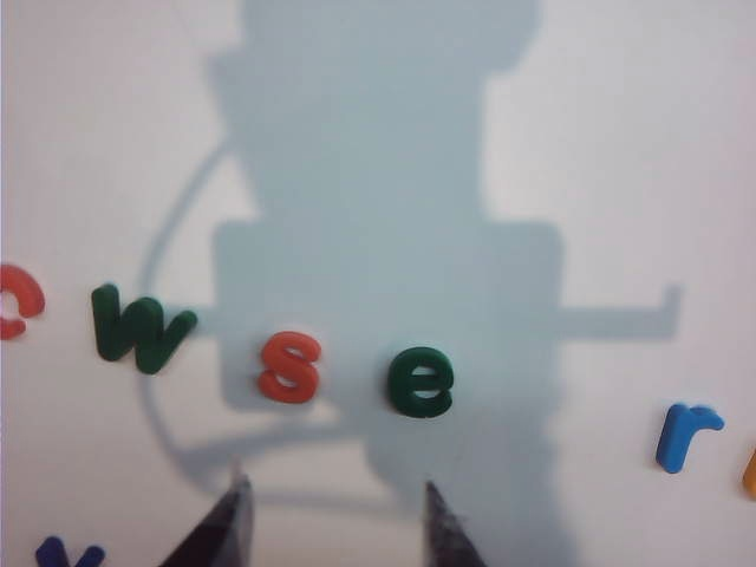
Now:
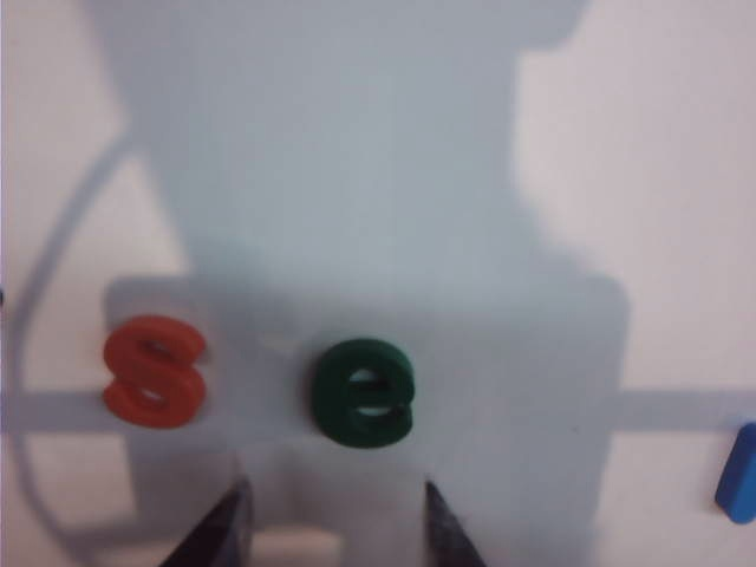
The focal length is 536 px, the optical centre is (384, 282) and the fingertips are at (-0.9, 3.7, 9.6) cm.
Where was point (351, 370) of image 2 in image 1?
[412, 367]
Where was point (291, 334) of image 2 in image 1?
[371, 344]
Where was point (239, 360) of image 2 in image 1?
[340, 361]
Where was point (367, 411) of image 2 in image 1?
[423, 394]
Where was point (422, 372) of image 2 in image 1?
[457, 369]
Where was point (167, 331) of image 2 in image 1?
[299, 341]
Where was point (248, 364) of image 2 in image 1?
[346, 363]
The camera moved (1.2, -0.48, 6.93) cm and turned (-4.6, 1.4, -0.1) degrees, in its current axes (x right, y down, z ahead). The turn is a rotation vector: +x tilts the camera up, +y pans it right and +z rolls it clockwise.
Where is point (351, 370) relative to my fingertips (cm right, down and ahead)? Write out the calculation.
Same point in image 1: (412, 367)
Lens distortion: small
Corrected for the turn = (412, 367) rotated by (4.6, -1.4, 0.1) degrees = (399, 323)
Shift in x = 399 - 351 = 48 px
Pixels from centre = 399 - 384 = 15 px
Depth = (focal length * move right - pixels from centre * move ahead) / shift = (536 * 1.2 - 15 * 6.93) / 48 = (643.2 - 103.95) / 48 = 539.25 / 48 = 11.2 cm
Right of the camera = (x - centre x) * depth / focal length = (351 - 384) * 11.2 / 536 = -0.7 cm
Down from the camera = (y - centre y) * depth / focal length = (370 - 282) * 11.2 / 536 = 1.8 cm
From the fingertips = (right, down, depth) - fingertips = (-0.7, 1.8, 11.2) - (-0.9, 3.7, 9.6) = (0.2, -1.9, 1.6) cm
Between the fingers? no
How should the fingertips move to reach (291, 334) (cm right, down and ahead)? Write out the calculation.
Same point in image 1: (371, 344)
Lens distortion: small
Corrected for the turn = (371, 344) rotated by (4.6, -1.4, 0.1) degrees = (358, 301)
Shift in x = 358 - 291 = 67 px
Pixels from centre = 358 - 384 = -26 px
Depth = (focal length * move right - pixels from centre * move ahead) / shift = (536 * 1.2 - (-26) * 6.93) / 67 = (643.2 - (-180.18)) / 67 = 823.38 / 67 = 12.3 cm
Right of the camera = (x - centre x) * depth / focal length = (291 - 384) * 12.3 / 536 = -2.1 cm
Down from the camera = (y - centre y) * depth / focal length = (334 - 282) * 12.3 / 536 = 1.2 cm
From the fingertips = (right, down, depth) - fingertips = (-2.1, 1.2, 12.3) - (-0.9, 3.7, 9.6) = (-1.2, -2.5, 2.7) cm
Between the fingers? no
